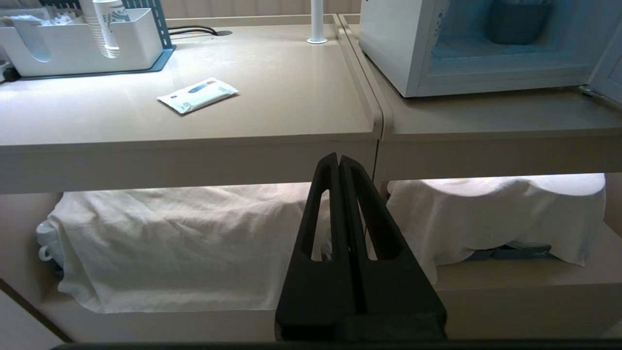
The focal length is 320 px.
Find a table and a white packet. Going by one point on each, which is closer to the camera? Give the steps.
Table: pixel (194, 160), depth ≈ 51.8 cm
White packet: pixel (198, 95), depth ≈ 60.1 cm
Depths: 51.8 < 60.1
Closer to the camera: table
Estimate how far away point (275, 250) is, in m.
0.803
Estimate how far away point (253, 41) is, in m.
0.884
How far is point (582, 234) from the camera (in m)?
0.774
